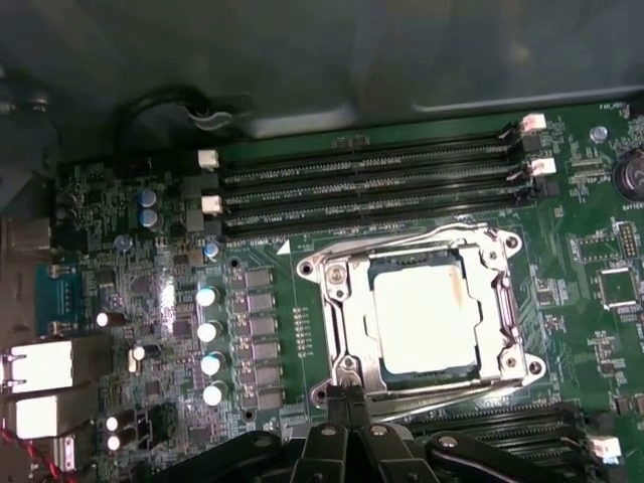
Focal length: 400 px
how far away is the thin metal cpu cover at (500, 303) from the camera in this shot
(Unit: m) about 0.172 metres
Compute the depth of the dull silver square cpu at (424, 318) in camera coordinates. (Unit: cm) about 16.9 centimetres
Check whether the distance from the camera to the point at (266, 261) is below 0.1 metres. no
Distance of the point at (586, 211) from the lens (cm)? about 18.4 centimetres
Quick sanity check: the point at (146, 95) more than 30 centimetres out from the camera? no
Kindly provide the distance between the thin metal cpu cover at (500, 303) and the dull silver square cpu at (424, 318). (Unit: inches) about 1.4 inches
